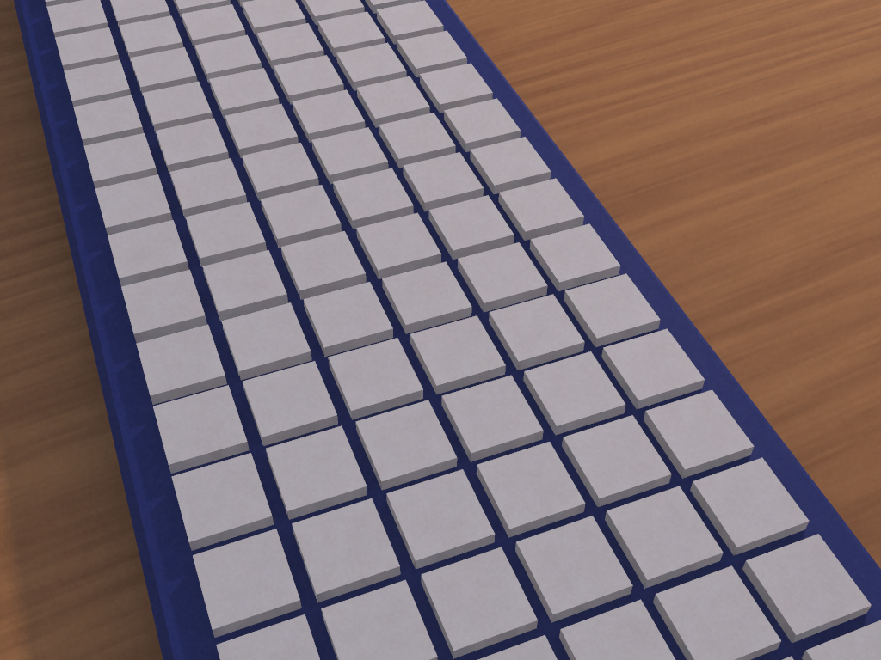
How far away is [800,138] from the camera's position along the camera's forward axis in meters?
0.313

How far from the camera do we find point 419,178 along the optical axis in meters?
0.272

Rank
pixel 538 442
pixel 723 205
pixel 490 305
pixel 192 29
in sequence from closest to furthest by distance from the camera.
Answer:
pixel 538 442
pixel 490 305
pixel 723 205
pixel 192 29

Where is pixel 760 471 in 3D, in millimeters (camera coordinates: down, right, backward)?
(28, 63, -209)

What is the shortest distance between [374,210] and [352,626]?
112mm

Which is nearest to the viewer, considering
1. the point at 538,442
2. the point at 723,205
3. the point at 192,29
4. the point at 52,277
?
the point at 538,442

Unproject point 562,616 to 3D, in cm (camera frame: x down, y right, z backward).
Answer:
(5.1, 2.2, -19.0)

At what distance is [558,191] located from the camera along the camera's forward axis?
0.269 metres

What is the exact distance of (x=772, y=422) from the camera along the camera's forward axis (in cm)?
24.0

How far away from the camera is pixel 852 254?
0.912 ft

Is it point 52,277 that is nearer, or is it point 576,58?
point 52,277

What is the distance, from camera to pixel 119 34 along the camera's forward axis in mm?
323

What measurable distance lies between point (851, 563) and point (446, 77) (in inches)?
6.83

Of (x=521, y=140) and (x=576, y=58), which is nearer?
(x=521, y=140)

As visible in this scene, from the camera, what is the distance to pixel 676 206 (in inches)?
11.46

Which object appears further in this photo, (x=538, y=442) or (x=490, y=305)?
(x=490, y=305)

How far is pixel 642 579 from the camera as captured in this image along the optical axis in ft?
0.640

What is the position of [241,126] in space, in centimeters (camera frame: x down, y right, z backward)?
(-5.5, -5.4, -28.6)

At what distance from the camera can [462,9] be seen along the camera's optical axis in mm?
362

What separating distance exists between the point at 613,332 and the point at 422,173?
0.232 feet

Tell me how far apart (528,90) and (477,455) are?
154 millimetres

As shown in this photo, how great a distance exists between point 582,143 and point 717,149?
39mm
